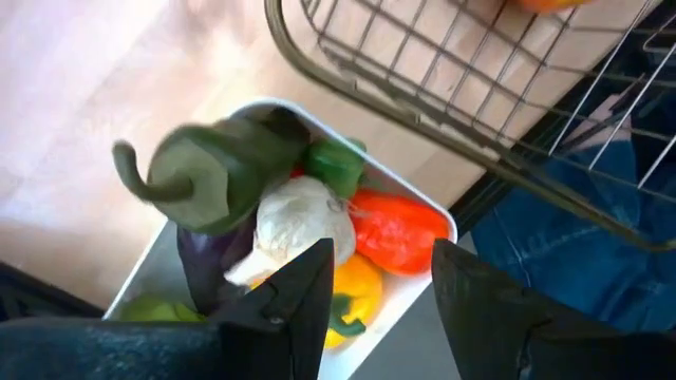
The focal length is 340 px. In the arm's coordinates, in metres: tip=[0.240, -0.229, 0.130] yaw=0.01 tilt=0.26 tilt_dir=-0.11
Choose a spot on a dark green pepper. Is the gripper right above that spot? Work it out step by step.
Dark green pepper: at (217, 168)
Going straight down, the gripper lands at: (333, 193)
Gap right in the picture ~ -0.044 m
Gap up in the picture ~ 0.029 m
Picture right, in the arm's axes = (cos(yaw), sin(yaw)) = (cos(0.01), sin(0.01)) = (1.000, 0.010)
Picture up, in the arm's axes = (-sin(yaw), cos(yaw)) = (-0.010, 1.000)
Move = gap right * picture right + gap up * picture up = -0.044 * (1.000, 0.010) + 0.029 * (-0.010, 1.000) = (-0.044, 0.029) m
Goal = tip + move = (0.240, -0.229) + (-0.044, 0.029) = (0.196, -0.200) m
Length of the move = sqrt((-0.044)**2 + 0.029**2) = 0.053 m
Lined up (within 0.02 m)? 0.053 >= 0.02, so no
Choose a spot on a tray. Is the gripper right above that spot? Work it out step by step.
Tray: at (399, 314)
Going straight down, the gripper lands at: (333, 193)
Gap right in the picture ~ 0.040 m
Gap up in the picture ~ -0.080 m
Picture right, in the arm's axes = (cos(yaw), sin(yaw)) = (cos(0.01), sin(0.01)) = (1.000, 0.010)
Picture up, in the arm's axes = (-sin(yaw), cos(yaw)) = (-0.010, 1.000)
Move = gap right * picture right + gap up * picture up = 0.040 * (1.000, 0.010) + (-0.080) * (-0.010, 1.000) = (0.041, -0.080) m
Goal = tip + move = (0.240, -0.229) + (0.041, -0.080) = (0.281, -0.309) m
Length of the move = sqrt(0.041**2 + (-0.080)**2) = 0.090 m
Lined up (within 0.02 m)? 0.090 >= 0.02, so no
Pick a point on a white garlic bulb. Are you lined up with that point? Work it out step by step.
White garlic bulb: at (301, 215)
Going straight down, the gripper lands at: (333, 193)
Gap right in the picture ~ -0.016 m
Gap up in the picture ~ -0.005 m
Picture right, in the arm's axes = (cos(yaw), sin(yaw)) = (cos(0.01), sin(0.01)) = (1.000, 0.010)
Picture up, in the arm's axes = (-sin(yaw), cos(yaw)) = (-0.010, 1.000)
Move = gap right * picture right + gap up * picture up = -0.016 * (1.000, 0.010) + (-0.005) * (-0.010, 1.000) = (-0.016, -0.005) m
Goal = tip + move = (0.240, -0.229) + (-0.016, -0.005) = (0.224, -0.234) m
Length of the move = sqrt((-0.016)**2 + (-0.005)**2) = 0.017 m
Lined up (within 0.02 m)? 0.017 < 0.02, so yes
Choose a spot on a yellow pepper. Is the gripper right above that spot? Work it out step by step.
Yellow pepper: at (354, 296)
Going straight down, the gripper lands at: (333, 193)
Gap right in the picture ~ 0.014 m
Gap up in the picture ~ -0.067 m
Picture right, in the arm's axes = (cos(yaw), sin(yaw)) = (cos(0.01), sin(0.01)) = (1.000, 0.010)
Picture up, in the arm's axes = (-sin(yaw), cos(yaw)) = (-0.010, 1.000)
Move = gap right * picture right + gap up * picture up = 0.014 * (1.000, 0.010) + (-0.067) * (-0.010, 1.000) = (0.015, -0.067) m
Goal = tip + move = (0.240, -0.229) + (0.015, -0.067) = (0.255, -0.296) m
Length of the move = sqrt(0.015**2 + (-0.067)**2) = 0.069 m
Lined up (within 0.02 m)? 0.069 >= 0.02, so no
